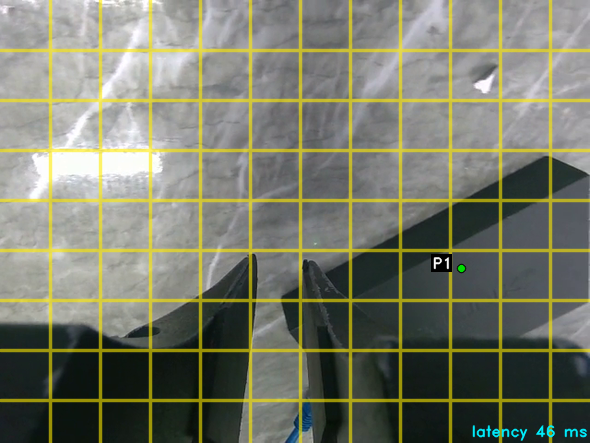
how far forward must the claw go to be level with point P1 1.6 cm
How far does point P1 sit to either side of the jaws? 8.9 cm right
